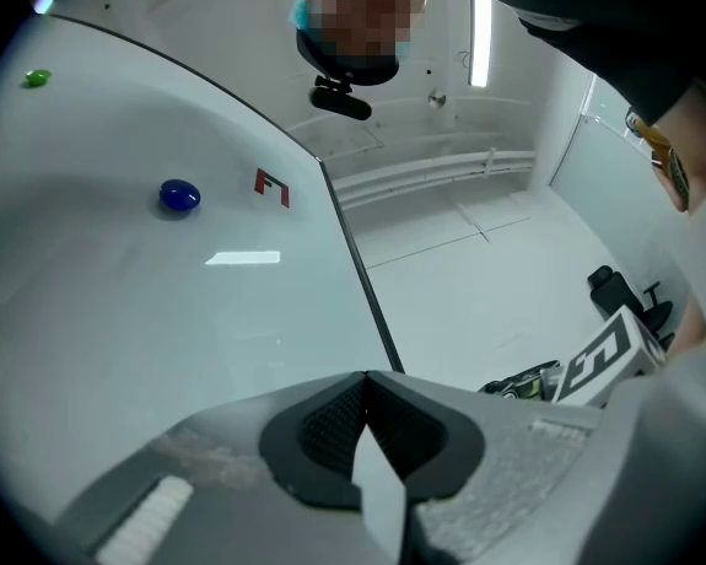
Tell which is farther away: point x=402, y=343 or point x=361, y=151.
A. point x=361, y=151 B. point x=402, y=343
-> A. point x=361, y=151
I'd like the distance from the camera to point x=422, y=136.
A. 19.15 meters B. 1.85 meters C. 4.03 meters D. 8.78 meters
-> B. 1.85 meters
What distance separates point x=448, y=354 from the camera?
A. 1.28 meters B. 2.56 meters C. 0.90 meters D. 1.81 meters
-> A. 1.28 meters
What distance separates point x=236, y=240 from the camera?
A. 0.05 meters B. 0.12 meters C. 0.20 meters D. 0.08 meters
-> B. 0.12 meters
